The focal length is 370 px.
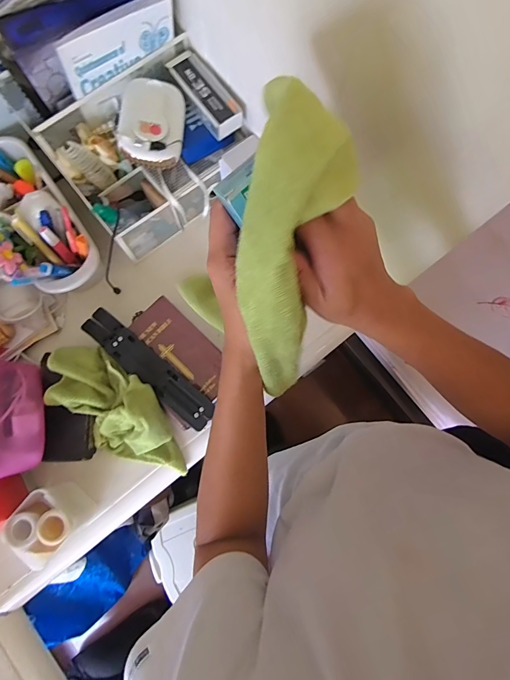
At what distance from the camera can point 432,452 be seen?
35.7 centimetres

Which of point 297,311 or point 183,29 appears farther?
point 183,29

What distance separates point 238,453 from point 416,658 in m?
0.19

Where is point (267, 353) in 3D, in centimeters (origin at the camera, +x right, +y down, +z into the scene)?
(1.0, 1.0, 28.4)

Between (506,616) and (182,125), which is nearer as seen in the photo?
(506,616)

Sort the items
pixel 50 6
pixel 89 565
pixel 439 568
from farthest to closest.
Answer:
pixel 89 565 > pixel 50 6 > pixel 439 568

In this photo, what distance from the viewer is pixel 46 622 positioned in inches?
34.74

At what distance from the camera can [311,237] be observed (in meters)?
0.24

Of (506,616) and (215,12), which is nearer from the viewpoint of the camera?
(506,616)

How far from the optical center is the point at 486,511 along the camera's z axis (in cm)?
25.2

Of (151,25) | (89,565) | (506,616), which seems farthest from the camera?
(89,565)

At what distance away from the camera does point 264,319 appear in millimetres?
250

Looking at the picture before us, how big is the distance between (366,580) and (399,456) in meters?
0.16

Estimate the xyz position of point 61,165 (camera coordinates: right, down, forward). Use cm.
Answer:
(-26.6, -24.0, 50.7)

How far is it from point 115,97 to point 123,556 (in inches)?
47.91

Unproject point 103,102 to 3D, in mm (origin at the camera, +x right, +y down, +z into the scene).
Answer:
(-205, -321, 499)

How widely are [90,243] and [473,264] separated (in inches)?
34.14

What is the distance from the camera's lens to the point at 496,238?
0.90 m

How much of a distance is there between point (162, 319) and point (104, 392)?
0.438ft

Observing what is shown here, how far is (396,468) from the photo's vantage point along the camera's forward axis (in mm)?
336

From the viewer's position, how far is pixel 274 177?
205mm

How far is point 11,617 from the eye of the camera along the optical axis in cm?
53.5

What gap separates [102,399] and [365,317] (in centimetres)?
39.6
